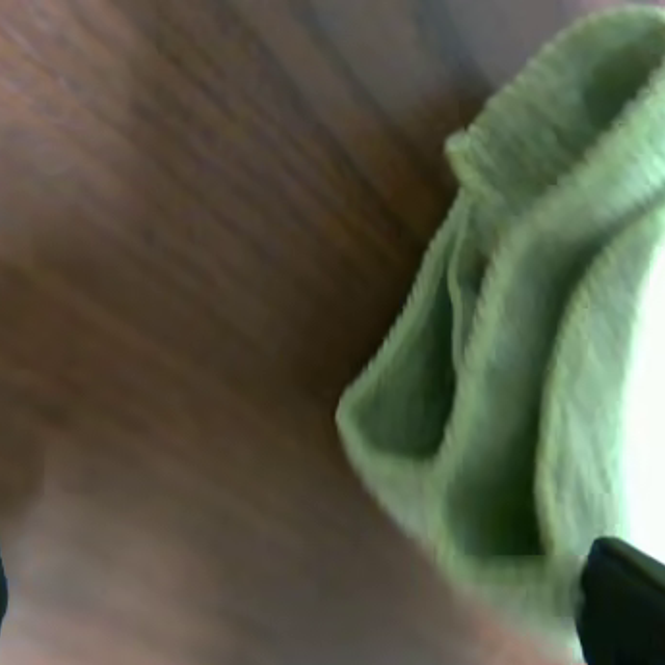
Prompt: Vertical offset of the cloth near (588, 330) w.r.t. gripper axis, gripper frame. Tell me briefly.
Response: Offset is 1.2 inches up.

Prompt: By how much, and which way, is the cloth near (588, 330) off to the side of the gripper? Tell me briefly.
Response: 2.0 inches right, approximately.

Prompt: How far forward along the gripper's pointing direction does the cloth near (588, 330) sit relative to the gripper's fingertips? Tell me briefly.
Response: 0.9 inches along the approach axis.

